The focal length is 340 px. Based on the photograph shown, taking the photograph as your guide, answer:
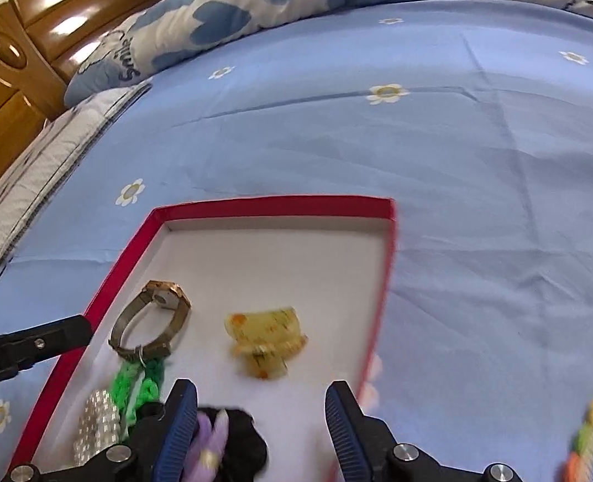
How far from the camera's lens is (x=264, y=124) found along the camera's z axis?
1.216ft

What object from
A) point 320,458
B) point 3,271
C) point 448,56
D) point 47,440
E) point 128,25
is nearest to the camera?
point 320,458

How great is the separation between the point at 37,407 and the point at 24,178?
20.73 inches

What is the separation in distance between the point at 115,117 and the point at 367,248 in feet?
2.176

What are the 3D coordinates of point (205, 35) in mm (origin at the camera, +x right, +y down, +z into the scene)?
(-192, -496, 681)

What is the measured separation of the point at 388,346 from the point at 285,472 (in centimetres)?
8.4

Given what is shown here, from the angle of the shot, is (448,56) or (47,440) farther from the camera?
(448,56)

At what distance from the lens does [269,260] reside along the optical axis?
23.6 centimetres

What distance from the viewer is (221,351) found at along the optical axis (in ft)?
0.647

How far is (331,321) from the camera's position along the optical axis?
0.190 meters

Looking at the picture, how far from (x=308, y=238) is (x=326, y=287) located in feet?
0.147

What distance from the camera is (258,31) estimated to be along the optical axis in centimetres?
69.1

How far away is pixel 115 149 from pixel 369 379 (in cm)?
54.4

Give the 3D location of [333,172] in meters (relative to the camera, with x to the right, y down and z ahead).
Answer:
(0.031, -0.057, 0.279)

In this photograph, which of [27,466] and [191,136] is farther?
[191,136]

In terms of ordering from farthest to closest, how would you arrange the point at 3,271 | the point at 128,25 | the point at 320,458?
1. the point at 128,25
2. the point at 3,271
3. the point at 320,458

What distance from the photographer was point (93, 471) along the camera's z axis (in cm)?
5.4

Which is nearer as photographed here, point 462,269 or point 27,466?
point 27,466

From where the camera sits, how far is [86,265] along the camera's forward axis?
0.315 meters

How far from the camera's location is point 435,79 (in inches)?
13.13

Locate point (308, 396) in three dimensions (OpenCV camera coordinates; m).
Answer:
(0.008, 0.079, 0.163)

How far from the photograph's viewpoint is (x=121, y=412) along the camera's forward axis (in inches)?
6.58

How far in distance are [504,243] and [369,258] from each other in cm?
9.1
